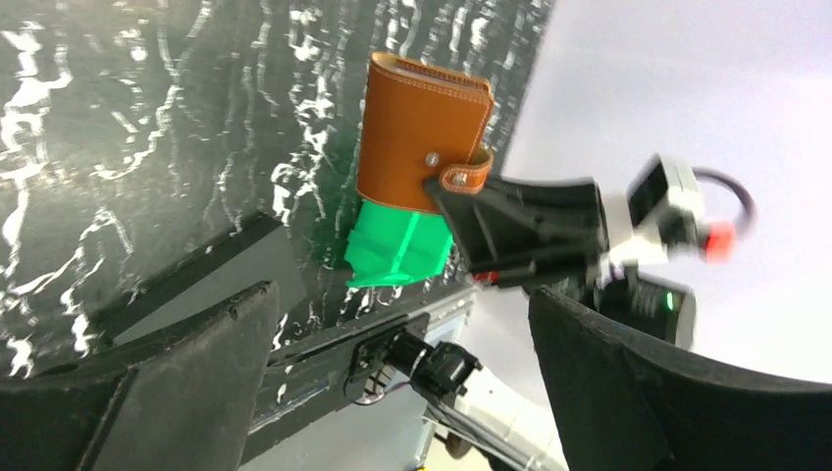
Q: How far across, left or right, is the card holder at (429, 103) from the jaws?
A: right: 0.015 m
Q: please estimate depth for the card holder
A: 0.249 m
